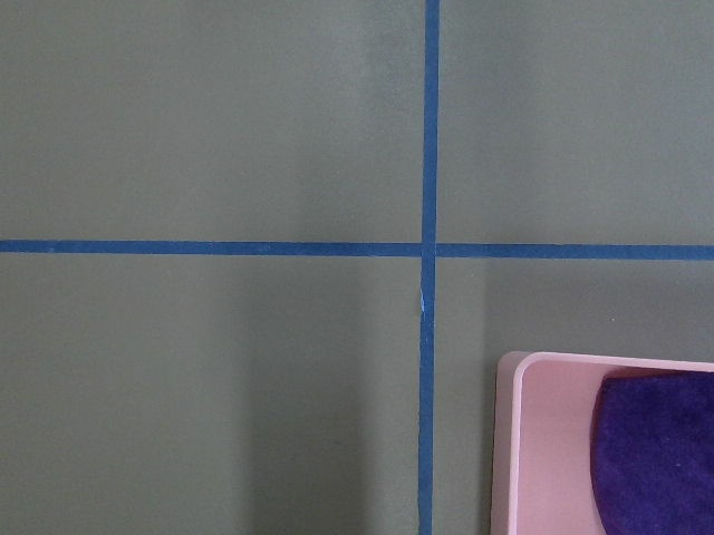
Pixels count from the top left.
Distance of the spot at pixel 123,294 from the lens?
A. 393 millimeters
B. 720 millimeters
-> A
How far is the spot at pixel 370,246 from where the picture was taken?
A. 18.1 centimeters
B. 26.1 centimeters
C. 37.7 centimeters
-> C
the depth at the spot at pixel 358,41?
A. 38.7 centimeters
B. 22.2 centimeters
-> A
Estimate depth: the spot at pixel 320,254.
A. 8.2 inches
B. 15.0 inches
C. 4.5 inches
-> B
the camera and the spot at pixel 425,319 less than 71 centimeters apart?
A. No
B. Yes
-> B
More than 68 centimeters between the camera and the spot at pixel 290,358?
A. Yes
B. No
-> B
